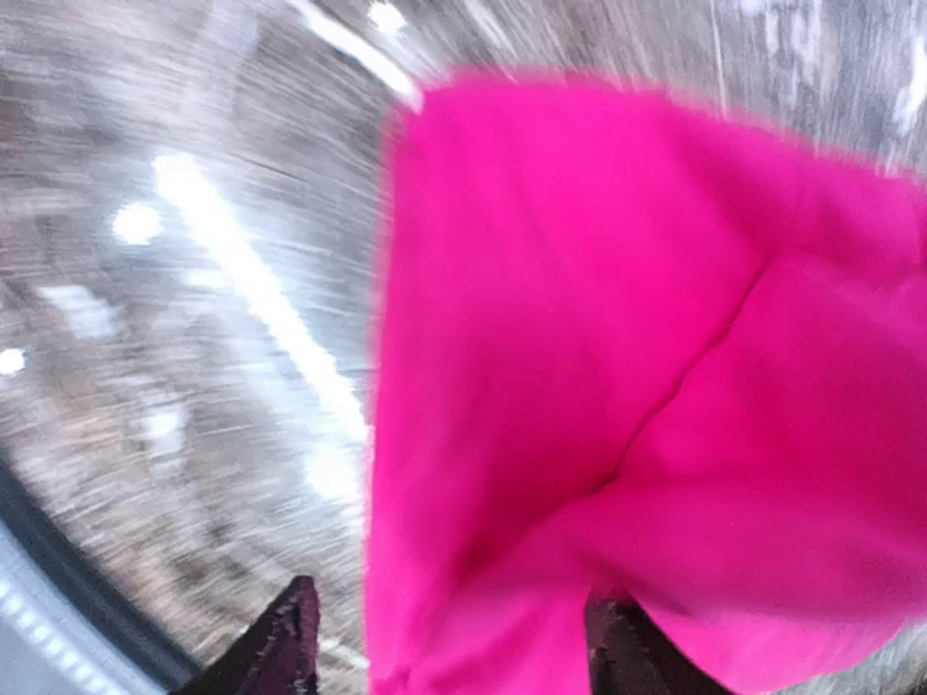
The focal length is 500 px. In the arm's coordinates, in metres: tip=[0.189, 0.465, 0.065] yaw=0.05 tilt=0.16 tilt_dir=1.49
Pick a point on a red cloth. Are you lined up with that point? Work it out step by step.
Red cloth: pixel (652, 397)
Going straight down, the gripper lands at: (450, 525)
Gap right in the image ≈ 0.055 m
Gap up in the image ≈ 0.027 m
Image right, in the arm's axes = (cos(yaw), sin(yaw)) = (cos(0.05), sin(0.05)) = (0.999, 0.050)
Image up, in the arm's axes = (-sin(yaw), cos(yaw)) = (-0.050, 0.999)
Move = gap right × image right + gap up × image up = 0.055 × (0.999, 0.050) + 0.027 × (-0.050, 0.999) = (0.054, 0.030) m
Goal = tip + move = (0.189, 0.465) + (0.054, 0.030) = (0.243, 0.495) m
Distance to move = √(0.054² + 0.030²) = 0.062 m
Lined up (within 0.02 m)? 0.062 ≥ 0.02, so no
